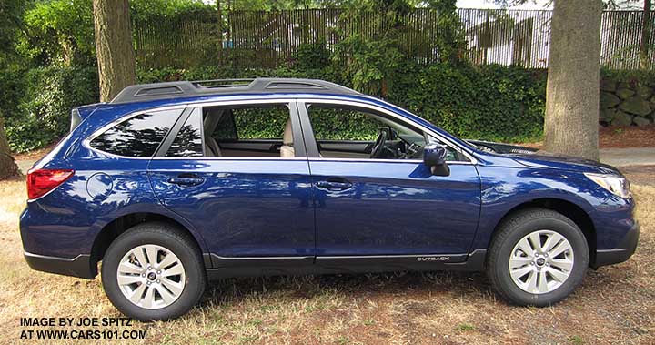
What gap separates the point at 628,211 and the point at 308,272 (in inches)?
98.1

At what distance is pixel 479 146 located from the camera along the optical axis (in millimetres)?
4312

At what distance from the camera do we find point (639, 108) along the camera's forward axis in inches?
595

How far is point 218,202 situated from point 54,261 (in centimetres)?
125

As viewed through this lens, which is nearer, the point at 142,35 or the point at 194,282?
the point at 194,282

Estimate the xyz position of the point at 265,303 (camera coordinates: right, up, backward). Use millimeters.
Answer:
(-491, -1032, -3699)

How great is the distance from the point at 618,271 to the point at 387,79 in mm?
9178

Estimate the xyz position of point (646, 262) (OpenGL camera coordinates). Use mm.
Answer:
(2989, -844, -4402)

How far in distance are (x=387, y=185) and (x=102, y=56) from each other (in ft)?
18.7

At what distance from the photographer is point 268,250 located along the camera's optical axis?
11.3 feet

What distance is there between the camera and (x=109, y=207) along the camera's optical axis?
129 inches

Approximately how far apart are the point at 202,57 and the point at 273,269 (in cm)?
1140

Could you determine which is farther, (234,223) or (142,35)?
(142,35)

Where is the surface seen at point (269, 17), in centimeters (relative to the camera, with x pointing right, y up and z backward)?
(-169, 453, -1375)

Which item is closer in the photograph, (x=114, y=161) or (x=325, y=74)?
(x=114, y=161)

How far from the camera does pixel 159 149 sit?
3.43 metres

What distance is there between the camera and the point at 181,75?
531 inches

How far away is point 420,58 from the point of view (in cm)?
1371

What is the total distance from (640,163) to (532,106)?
13.0ft

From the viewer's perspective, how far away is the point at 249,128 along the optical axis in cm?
937

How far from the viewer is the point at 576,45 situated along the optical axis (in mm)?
5922
